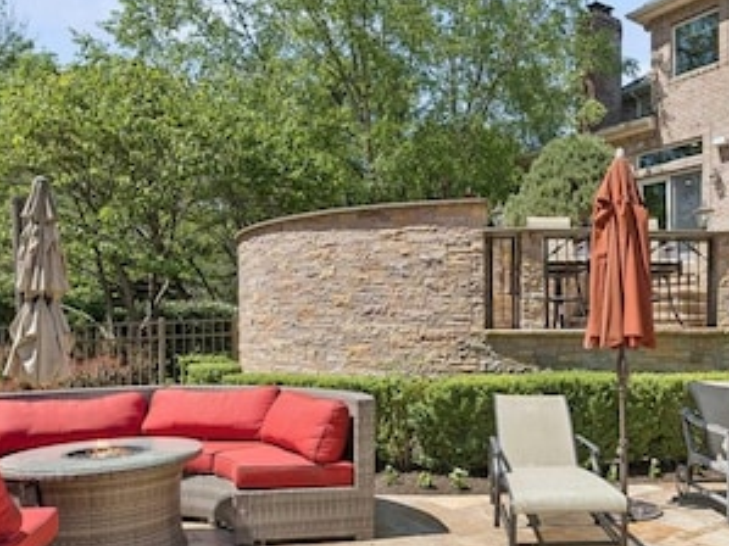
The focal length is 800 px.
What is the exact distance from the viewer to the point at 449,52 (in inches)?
687

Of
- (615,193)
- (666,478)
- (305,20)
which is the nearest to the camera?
(615,193)

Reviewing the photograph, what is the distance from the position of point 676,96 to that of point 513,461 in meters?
14.5

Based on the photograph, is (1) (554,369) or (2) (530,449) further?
(1) (554,369)

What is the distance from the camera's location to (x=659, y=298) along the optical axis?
9745mm

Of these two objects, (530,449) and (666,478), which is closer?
(530,449)

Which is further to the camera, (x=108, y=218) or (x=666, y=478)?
(x=108, y=218)

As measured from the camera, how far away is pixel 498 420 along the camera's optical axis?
6.88 m

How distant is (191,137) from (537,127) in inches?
317

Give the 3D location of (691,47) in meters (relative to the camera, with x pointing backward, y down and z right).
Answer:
(-18.11, -5.43, 7.85)

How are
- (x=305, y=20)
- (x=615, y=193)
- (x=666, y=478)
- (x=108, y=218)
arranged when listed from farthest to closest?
(x=305, y=20)
(x=108, y=218)
(x=666, y=478)
(x=615, y=193)

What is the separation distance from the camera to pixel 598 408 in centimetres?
805

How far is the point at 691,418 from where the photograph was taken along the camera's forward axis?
7000mm

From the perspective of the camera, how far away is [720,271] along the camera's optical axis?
8.72m

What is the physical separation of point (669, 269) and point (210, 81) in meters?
12.3

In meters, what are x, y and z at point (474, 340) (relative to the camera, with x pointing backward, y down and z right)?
(-9.06, 0.75, 1.27)

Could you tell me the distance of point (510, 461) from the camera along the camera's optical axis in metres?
6.65

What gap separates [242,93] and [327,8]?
2.62 metres

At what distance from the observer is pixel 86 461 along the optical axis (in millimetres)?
5824

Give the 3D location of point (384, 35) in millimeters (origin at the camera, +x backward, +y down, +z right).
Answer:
(-17541, -5249, 470)

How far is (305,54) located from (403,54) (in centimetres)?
214

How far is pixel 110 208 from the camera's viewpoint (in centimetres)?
1482

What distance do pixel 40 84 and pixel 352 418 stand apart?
11.1m
